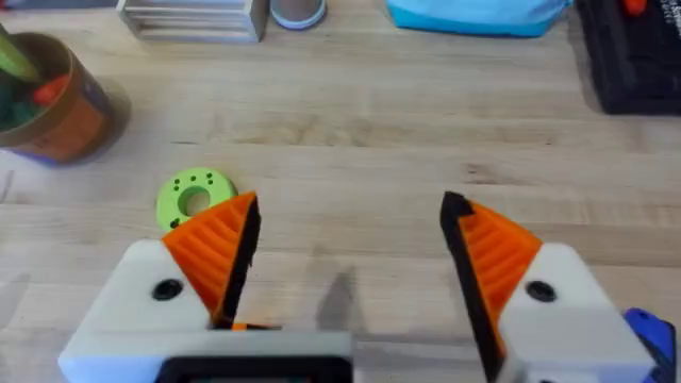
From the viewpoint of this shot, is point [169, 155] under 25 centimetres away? No
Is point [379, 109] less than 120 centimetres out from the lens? Yes
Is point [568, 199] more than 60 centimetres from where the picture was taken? No
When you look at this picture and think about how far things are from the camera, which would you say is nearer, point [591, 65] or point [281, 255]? Point [281, 255]
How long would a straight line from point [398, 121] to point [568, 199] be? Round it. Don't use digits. Twenty-two centimetres
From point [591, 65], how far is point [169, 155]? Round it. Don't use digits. Fifty-six centimetres
